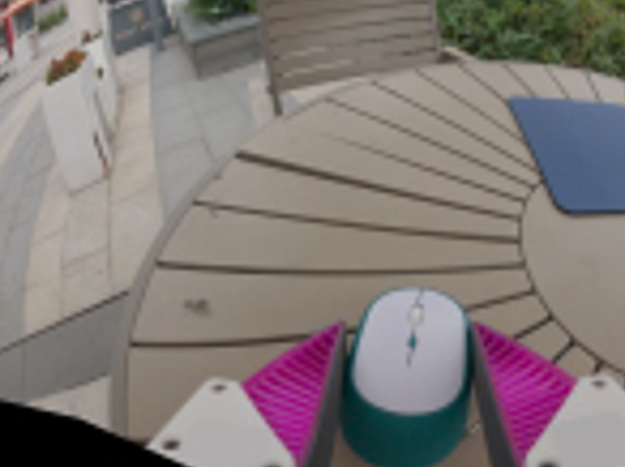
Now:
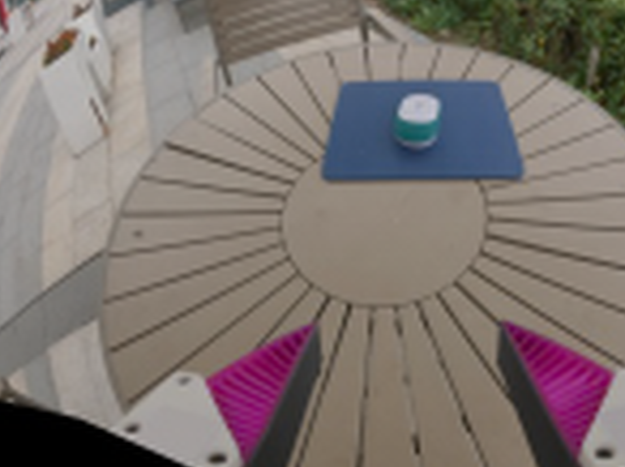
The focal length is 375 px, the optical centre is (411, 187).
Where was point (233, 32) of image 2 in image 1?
[289, 53]
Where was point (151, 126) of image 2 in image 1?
[160, 172]
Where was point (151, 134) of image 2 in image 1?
[160, 182]
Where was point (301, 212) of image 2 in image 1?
[553, 261]
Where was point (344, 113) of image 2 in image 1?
[533, 129]
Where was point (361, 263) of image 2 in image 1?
out of view
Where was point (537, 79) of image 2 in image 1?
out of view
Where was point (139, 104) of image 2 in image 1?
[146, 148]
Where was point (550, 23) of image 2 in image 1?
hidden
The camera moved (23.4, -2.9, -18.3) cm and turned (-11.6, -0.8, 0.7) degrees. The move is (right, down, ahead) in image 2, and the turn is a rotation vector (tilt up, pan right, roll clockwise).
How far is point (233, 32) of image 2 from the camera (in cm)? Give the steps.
Match in image 1: (289, 53)
Lens distortion: too large to triangulate
Estimated depth ≈ 93.5 cm
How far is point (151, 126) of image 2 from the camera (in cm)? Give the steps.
Match in image 1: (160, 172)
Lens distortion: too large to triangulate
Estimated depth ≈ 173.0 cm
